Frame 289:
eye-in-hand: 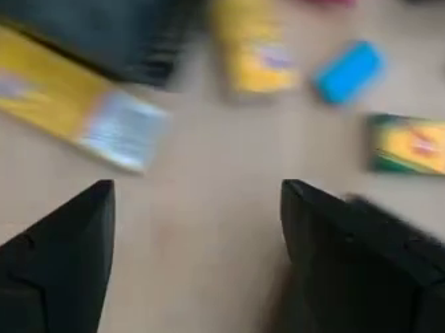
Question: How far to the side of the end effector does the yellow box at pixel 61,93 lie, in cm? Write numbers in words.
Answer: Six centimetres left

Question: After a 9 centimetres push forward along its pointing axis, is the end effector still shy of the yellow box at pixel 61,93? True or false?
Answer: True

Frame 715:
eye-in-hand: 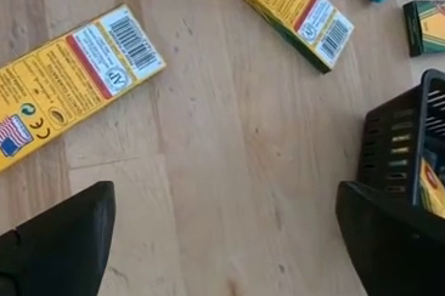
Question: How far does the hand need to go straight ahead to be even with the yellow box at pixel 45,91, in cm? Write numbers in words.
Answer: Seven centimetres

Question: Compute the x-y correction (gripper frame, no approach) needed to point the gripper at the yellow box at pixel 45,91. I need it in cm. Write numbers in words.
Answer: Seven centimetres left; one centimetre up

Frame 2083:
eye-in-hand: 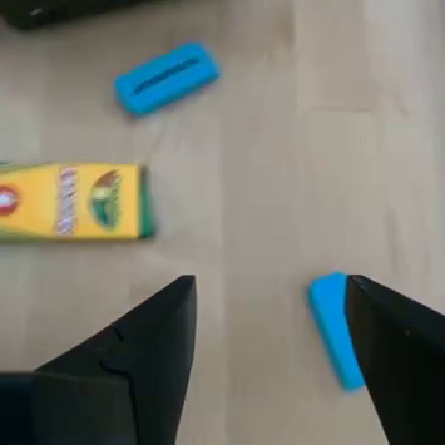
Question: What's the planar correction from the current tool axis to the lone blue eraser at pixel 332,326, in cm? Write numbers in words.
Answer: Four centimetres right; seven centimetres down

